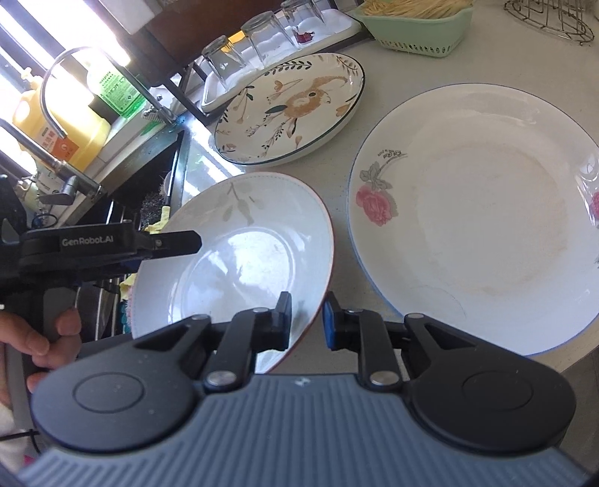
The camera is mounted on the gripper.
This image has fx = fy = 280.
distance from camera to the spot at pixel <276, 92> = 13 in
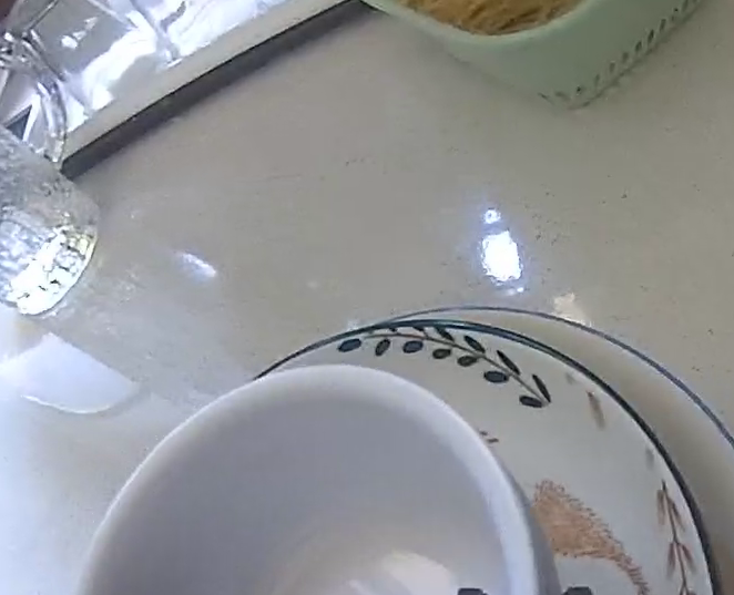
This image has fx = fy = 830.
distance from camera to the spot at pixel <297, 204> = 14 in
